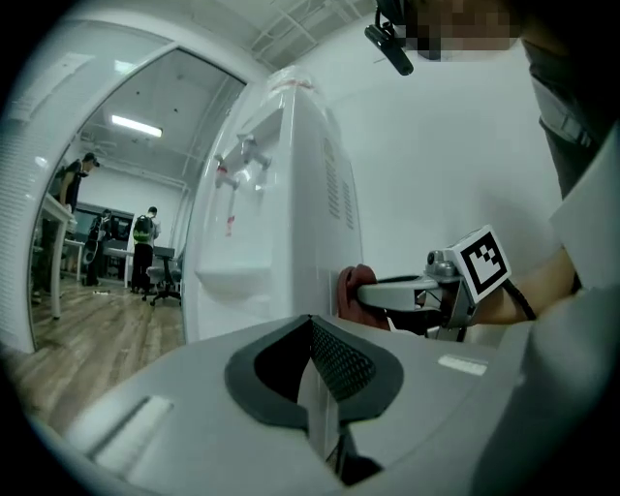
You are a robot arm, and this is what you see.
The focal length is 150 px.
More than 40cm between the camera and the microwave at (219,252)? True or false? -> not in the image
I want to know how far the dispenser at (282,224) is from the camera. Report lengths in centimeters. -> 15.6
